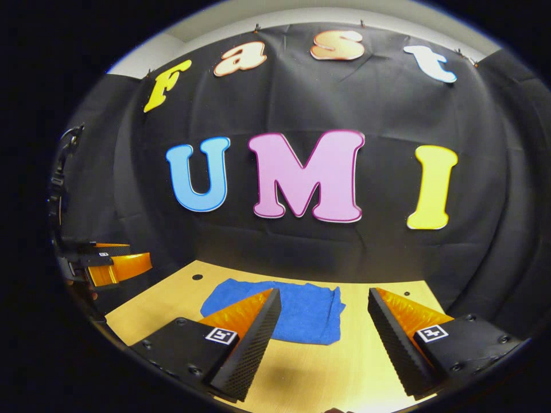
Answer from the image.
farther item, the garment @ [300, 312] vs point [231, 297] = Point [231, 297]
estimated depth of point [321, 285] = 62.3 cm
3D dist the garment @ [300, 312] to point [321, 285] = 18.0 cm
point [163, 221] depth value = 78.6 cm
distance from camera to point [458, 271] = 41.5 cm
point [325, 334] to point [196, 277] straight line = 59.4 cm
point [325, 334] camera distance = 36.3 cm
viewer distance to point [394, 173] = 43.8 cm
